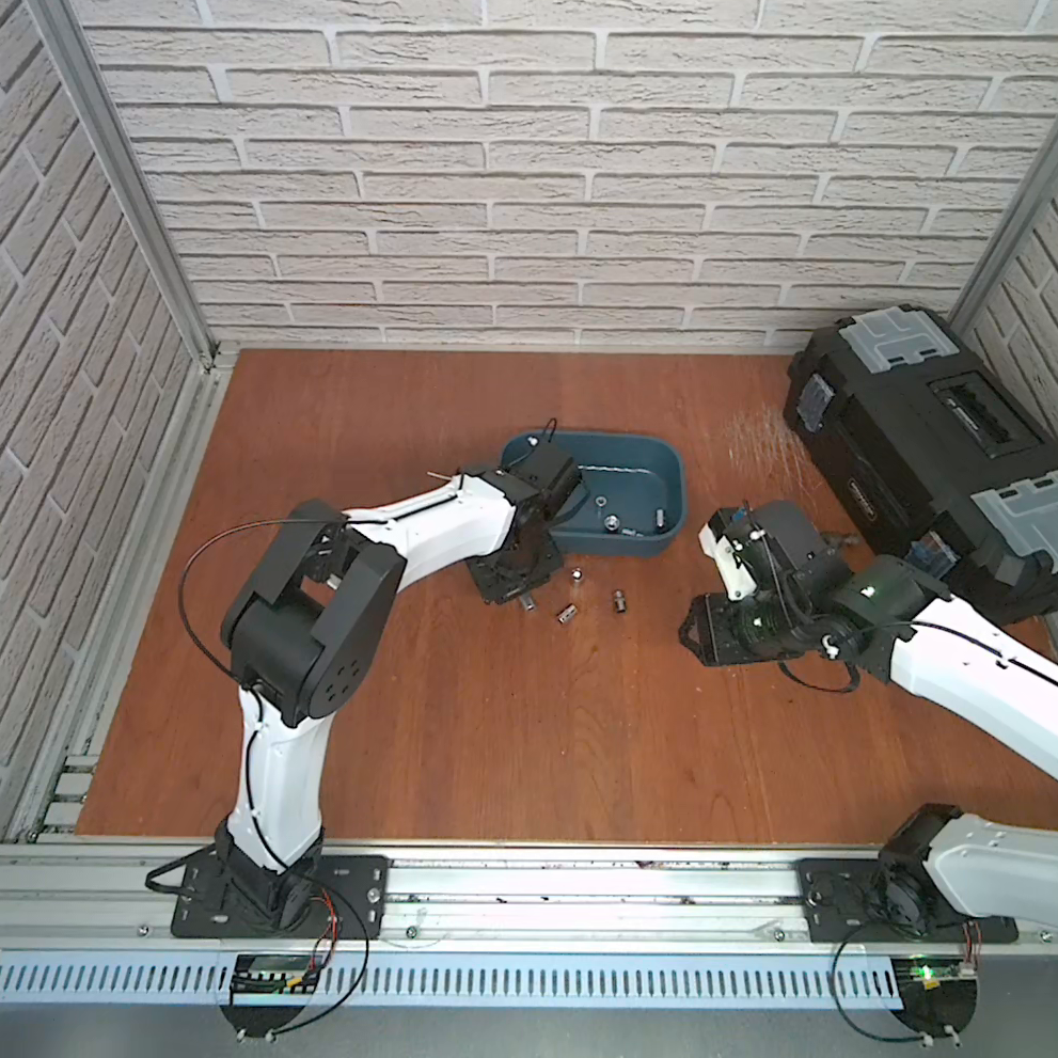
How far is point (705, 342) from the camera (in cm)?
126.2
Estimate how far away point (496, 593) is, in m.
0.86
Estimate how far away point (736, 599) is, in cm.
73.0
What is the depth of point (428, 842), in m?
0.79
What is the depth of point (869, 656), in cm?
56.5
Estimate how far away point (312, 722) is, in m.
0.54
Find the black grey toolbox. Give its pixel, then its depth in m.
(898, 409), 0.945 m
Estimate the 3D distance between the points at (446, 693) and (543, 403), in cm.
45.7
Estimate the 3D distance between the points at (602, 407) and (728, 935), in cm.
67.8
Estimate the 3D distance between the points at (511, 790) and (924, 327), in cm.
77.0
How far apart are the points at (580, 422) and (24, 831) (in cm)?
82.5
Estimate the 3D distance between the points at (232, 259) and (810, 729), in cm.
99.4
